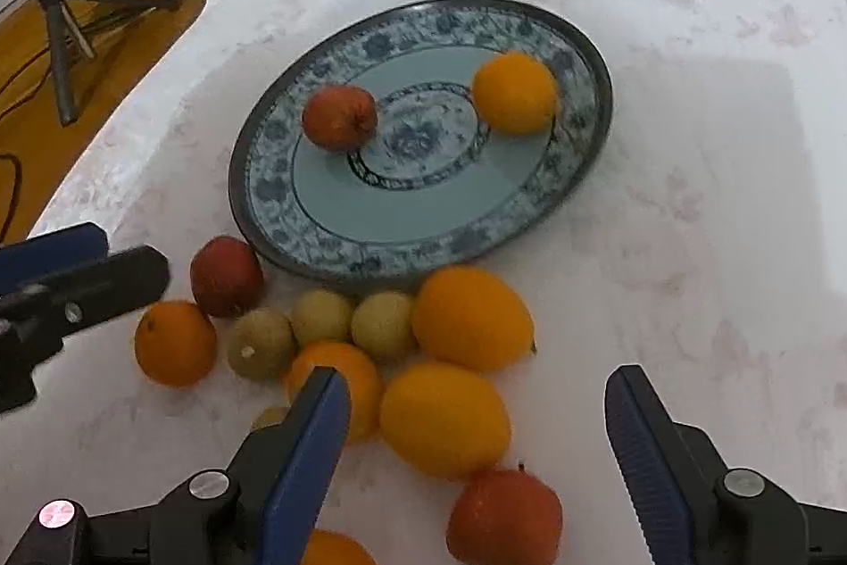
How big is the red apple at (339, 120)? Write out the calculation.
Physical size ≈ 3.0 cm
Opposite edges: (339, 85), (339, 152)
Size in pixels = 152 - 85 = 67 px
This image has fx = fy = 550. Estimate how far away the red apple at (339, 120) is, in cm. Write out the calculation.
Depth = focal length * physical size / size in pixels = 550 * 3.0 / 67 = 24.6 cm
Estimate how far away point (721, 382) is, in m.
0.16
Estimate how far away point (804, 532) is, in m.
0.06
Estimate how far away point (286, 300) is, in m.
0.21
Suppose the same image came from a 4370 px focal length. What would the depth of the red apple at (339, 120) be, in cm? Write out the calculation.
Depth = focal length * physical size / size in pixels = 4370 * 3.0 / 67 = 195.7 cm
